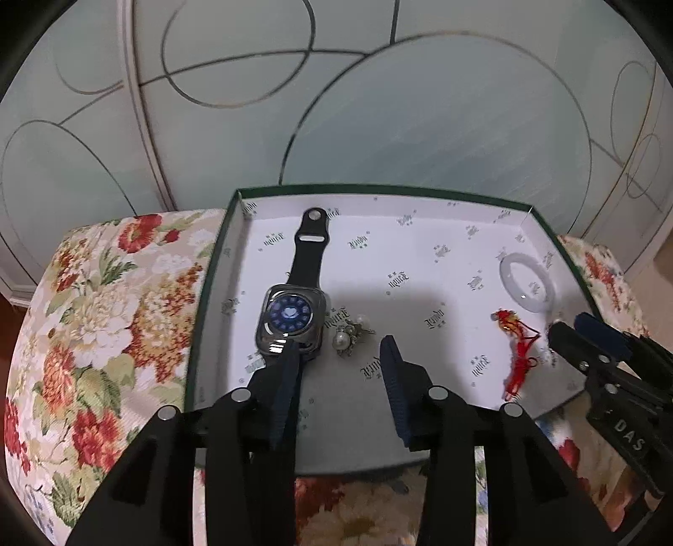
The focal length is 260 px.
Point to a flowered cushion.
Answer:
(105, 319)

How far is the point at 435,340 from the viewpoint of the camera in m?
0.168

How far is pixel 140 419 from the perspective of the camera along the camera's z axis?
0.372 ft

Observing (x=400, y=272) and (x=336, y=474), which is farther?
(x=400, y=272)

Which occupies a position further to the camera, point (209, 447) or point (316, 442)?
point (316, 442)

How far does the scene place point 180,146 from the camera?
0.704 ft

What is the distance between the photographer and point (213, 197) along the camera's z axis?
0.275 m

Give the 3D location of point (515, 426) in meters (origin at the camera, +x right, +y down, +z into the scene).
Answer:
(0.054, 0.044, 0.056)

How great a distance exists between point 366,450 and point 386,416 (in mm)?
24

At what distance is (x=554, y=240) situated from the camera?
0.691 ft

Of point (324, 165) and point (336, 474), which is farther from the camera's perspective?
point (324, 165)

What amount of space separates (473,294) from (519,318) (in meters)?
0.050

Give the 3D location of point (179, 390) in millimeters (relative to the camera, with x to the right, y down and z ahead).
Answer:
(-103, 70, 132)

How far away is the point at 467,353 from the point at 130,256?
0.314m

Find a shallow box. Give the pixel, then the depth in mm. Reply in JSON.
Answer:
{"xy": [236, 202], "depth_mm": 198}

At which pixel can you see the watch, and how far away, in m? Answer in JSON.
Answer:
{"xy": [295, 315], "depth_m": 0.152}

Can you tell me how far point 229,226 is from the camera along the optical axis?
186 millimetres

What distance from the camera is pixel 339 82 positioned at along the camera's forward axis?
18.4cm

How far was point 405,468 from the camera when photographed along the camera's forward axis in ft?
0.381

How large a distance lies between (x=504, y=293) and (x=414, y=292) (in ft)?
0.296
